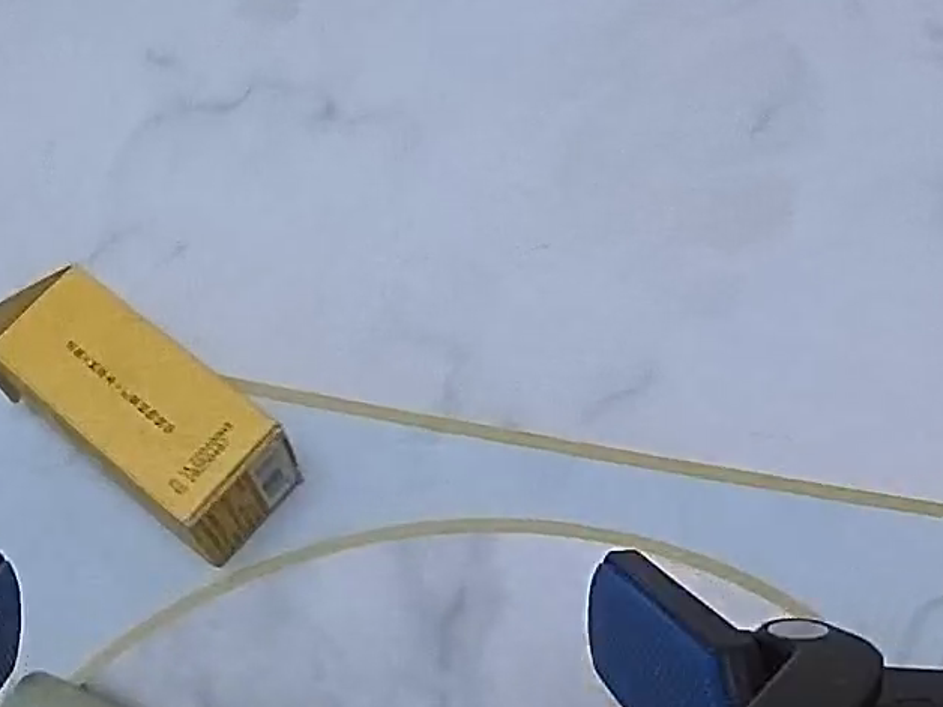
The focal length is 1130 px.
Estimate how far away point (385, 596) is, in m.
0.247
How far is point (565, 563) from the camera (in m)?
0.244
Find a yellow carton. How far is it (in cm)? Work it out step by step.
Location: (62, 347)
Edges: (8, 298), (268, 512)
Span in the image = √((268 - 8)² + (512 - 298)²) = 337 px
Real span ≈ 8.0 cm
Depth = focal length × real span / span in the image = 1130 × 8.0 / 337 = 26.8 cm
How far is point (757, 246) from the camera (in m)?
0.279
